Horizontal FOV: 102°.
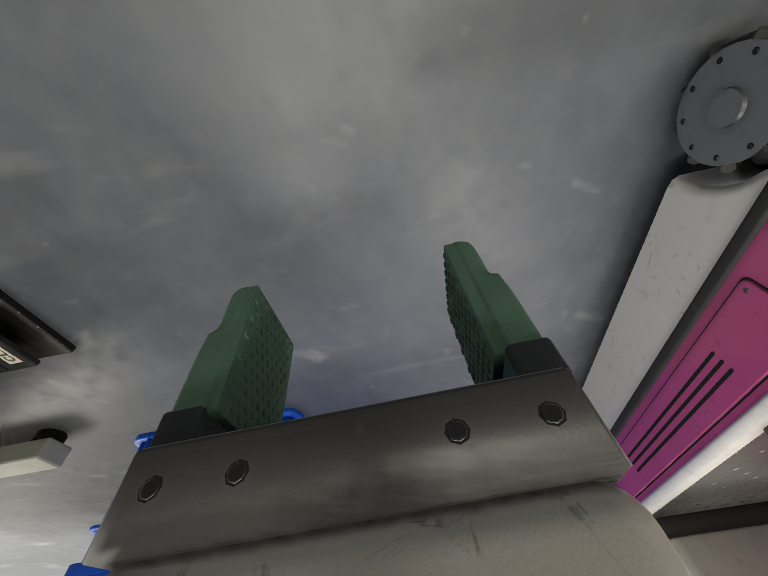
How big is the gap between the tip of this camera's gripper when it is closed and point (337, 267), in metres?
0.324

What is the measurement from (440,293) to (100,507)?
4.035 feet

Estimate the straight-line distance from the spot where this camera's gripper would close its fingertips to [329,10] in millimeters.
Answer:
286

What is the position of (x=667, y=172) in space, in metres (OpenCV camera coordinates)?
(0.361, -0.147, 0.397)

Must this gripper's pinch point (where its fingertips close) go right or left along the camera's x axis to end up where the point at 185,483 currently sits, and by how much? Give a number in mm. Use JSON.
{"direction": "left", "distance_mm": 29}

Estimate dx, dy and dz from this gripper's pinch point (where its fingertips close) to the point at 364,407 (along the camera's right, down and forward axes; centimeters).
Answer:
(0.6, 2.0, -6.5)

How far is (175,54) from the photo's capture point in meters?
0.281

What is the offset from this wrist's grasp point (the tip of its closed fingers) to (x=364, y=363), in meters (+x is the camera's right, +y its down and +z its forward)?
(-0.028, 0.140, 0.466)

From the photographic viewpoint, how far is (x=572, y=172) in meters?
0.386

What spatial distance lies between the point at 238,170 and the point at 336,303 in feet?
0.751

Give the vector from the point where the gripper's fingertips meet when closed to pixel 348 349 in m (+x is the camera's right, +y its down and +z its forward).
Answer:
(-0.055, 0.107, 0.436)

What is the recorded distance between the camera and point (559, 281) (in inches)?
19.81

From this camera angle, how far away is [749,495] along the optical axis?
496 mm

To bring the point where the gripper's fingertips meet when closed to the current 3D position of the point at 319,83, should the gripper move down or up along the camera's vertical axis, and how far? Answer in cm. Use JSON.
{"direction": "up", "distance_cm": 20.5}

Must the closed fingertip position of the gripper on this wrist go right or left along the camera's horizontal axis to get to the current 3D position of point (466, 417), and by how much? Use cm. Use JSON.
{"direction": "right", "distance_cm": 2.6}

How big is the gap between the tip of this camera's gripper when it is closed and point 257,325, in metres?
0.041

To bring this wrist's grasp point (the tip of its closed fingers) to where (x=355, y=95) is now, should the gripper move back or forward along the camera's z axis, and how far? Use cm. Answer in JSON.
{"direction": "forward", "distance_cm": 18.3}

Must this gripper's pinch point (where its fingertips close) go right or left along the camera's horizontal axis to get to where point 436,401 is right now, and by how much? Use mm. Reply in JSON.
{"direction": "right", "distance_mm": 20}

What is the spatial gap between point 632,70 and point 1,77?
0.603m

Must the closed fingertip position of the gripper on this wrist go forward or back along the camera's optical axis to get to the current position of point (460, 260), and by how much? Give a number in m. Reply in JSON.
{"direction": "back", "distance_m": 0.023}
